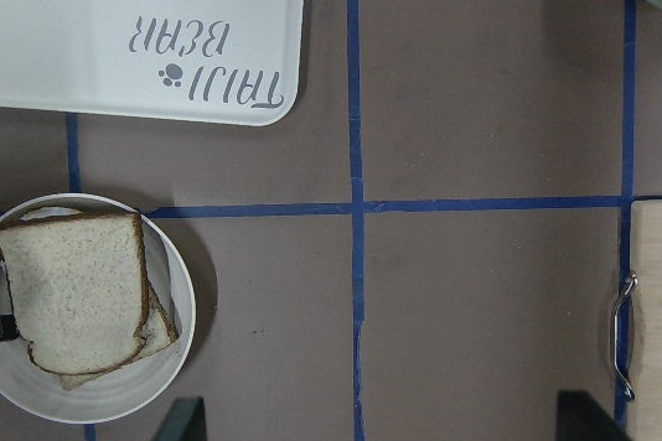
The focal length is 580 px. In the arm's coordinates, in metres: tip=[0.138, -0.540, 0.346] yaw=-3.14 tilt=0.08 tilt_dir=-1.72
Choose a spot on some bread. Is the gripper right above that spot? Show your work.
Bread: at (77, 274)
Spot straight below the gripper: (345, 253)
Gap right in the picture ≈ -0.217 m
Gap up in the picture ≈ -0.007 m
Picture right, in the arm's axes = (cos(yaw), sin(yaw)) = (cos(-3.14), sin(-3.14)) = (-1.000, -0.002)
Picture up, in the arm's axes = (-sin(yaw), cos(yaw)) = (0.002, -1.000)
Move = gap right × picture right + gap up × picture up = -0.217 × (-1.000, -0.002) + (-0.007) × (0.002, -1.000) = (0.217, 0.007) m
Goal = tip + move = (0.138, -0.540) + (0.217, 0.007) = (0.355, -0.533) m
Length of the move = √(0.217² + 0.007²) = 0.217 m
Lined up (within 0.02 m)? 0.217 ≥ 0.02, so no
